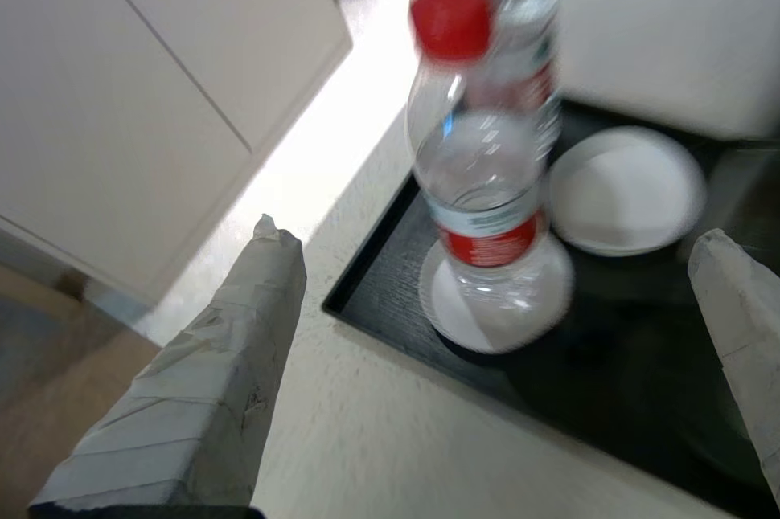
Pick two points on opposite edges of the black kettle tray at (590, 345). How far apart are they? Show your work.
True size ≈ 12.0 cm
Edge pixels: (552, 425), (634, 257)
Size in the image = √((634 - 552)² + (425 - 257)²) = 187 px
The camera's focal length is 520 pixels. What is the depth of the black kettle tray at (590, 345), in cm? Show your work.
Distance = focal length × true size / size in the image = 520 × 12.0 / 187 = 33.4 cm
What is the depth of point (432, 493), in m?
0.300
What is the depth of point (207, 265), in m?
1.443
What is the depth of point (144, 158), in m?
1.290
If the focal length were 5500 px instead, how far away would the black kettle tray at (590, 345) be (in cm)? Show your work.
Distance = focal length × true size / size in the image = 5500 × 12.0 / 187 = 352.9 cm
